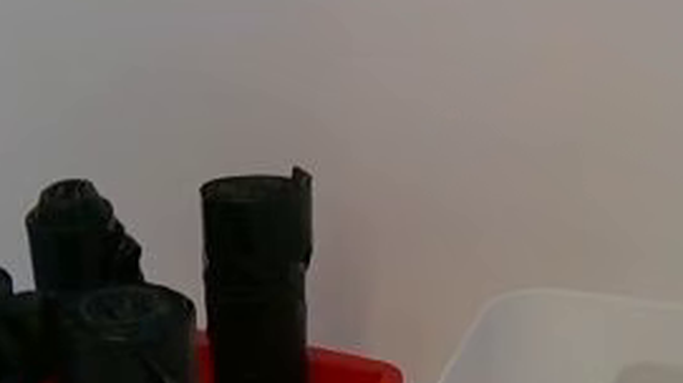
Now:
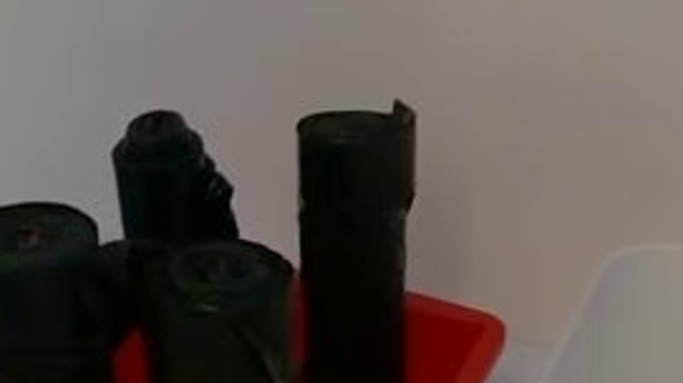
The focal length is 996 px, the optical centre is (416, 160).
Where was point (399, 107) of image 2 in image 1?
[297, 171]
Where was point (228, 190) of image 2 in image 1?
[137, 250]
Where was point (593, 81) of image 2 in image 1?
[476, 146]
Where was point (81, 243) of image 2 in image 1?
out of view
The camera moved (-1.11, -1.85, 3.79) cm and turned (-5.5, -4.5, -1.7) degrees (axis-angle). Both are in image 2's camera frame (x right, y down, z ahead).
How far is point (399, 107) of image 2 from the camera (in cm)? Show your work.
In image 1: (297, 171)
Lens distortion: small
With the camera's turn undone = (297, 171) rotated by (5.5, 4.5, 1.7) degrees = (377, 73)
Shift in y = 73 - 107 = -34 px
Pixels from centre = 73 - 160 = -87 px
Depth = (focal length × move down - pixels from centre × move ahead) / shift = (996 × (-1.85) - (-87) × 3.79) / (-34) = (-1842.6 - (-329.73)) / (-34) = -1512.87 / (-34) = 44.5 cm
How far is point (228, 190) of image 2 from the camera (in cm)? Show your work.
In image 1: (137, 250)
Lens distortion: small
With the camera's turn undone = (137, 250) rotated by (5.5, 4.5, 1.7) degrees = (220, 146)
Shift in y = 146 - 190 = -44 px
Pixels from centre = 146 - 160 = -14 px
Depth = (focal length × move down - pixels from centre × move ahead) / shift = (996 × (-1.85) - (-14) × 3.79) / (-44) = (-1842.6 - (-53.06)) / (-44) = -1789.54 / (-44) = 40.7 cm
